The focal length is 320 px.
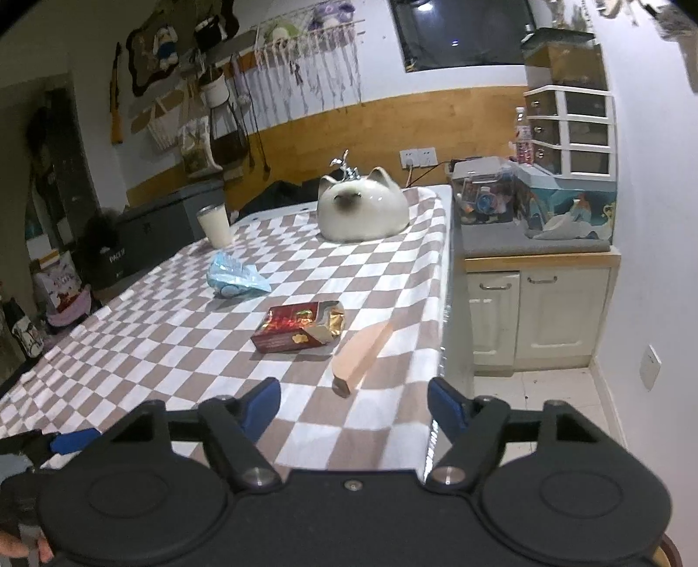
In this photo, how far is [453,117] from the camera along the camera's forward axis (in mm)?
1245

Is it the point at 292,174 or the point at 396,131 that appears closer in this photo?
the point at 396,131

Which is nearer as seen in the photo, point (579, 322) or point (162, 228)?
point (579, 322)

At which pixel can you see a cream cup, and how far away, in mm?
[215,225], 728 mm

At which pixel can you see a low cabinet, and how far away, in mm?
(541, 314), 1004 mm

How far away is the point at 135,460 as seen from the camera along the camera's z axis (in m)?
0.05

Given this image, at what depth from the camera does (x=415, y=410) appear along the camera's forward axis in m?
0.21

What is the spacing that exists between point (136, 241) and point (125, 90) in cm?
119.7

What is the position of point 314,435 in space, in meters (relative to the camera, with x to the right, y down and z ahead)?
(-0.030, 0.096, 0.219)

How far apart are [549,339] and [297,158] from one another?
1.42m

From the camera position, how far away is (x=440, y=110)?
124.7cm

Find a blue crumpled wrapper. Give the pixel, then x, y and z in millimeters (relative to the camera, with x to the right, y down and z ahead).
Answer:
(236, 271), at (-173, -45, 448)

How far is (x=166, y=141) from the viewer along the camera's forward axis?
160.5 centimetres

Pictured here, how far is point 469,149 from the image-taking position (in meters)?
1.29

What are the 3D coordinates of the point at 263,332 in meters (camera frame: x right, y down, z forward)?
(-0.093, 0.030, 0.316)

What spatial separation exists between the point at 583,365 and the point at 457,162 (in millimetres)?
994

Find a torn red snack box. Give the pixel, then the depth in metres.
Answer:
(301, 327), 0.299 metres

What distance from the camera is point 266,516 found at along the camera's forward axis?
0.04 metres

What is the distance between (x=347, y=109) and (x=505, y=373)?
136.4 centimetres

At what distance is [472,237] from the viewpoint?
40.93 inches

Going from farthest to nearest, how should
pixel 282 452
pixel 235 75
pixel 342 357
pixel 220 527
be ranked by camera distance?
pixel 235 75 > pixel 342 357 > pixel 282 452 > pixel 220 527
